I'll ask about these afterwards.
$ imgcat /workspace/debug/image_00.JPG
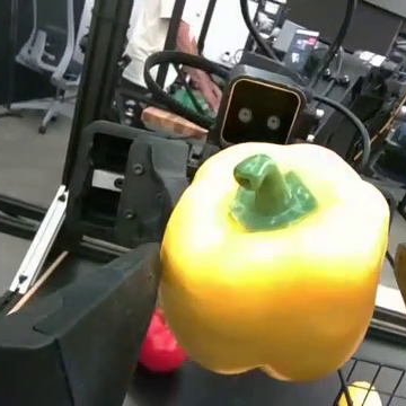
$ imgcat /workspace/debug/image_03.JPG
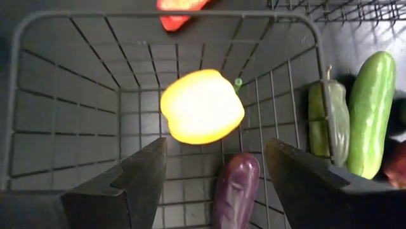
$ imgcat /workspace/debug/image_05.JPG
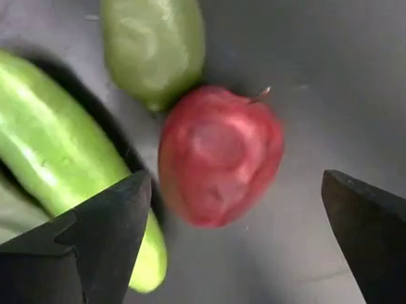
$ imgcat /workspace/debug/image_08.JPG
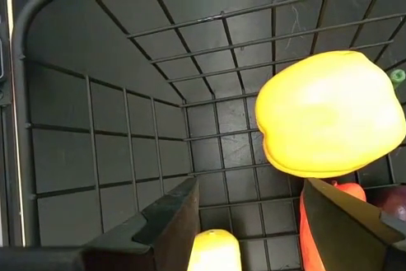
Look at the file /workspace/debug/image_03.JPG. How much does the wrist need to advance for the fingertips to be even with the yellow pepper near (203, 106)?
0.088 m
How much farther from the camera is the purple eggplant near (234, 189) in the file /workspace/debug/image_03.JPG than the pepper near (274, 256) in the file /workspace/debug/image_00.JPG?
0.121 m
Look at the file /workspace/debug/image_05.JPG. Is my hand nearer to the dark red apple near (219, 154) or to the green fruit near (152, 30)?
the dark red apple
